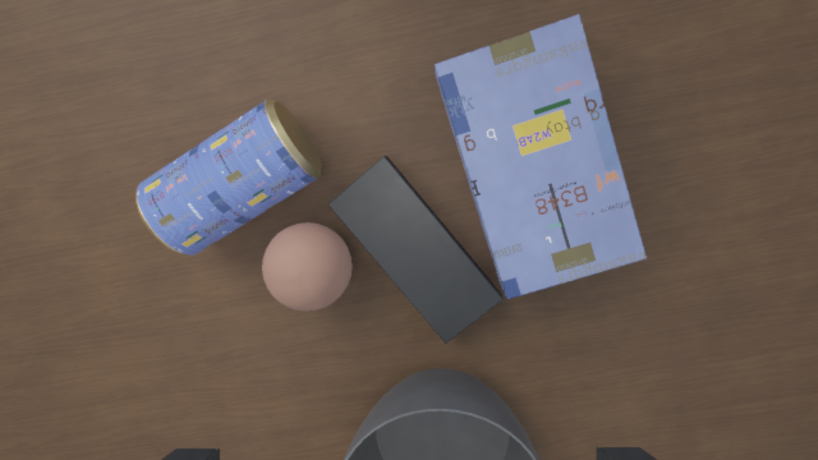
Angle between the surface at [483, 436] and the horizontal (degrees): 0
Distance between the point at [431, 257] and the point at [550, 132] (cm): 12.7
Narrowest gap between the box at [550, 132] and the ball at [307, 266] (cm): 10.2
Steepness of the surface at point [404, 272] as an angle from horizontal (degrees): 0
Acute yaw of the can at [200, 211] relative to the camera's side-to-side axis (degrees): 31
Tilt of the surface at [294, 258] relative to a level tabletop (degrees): 22
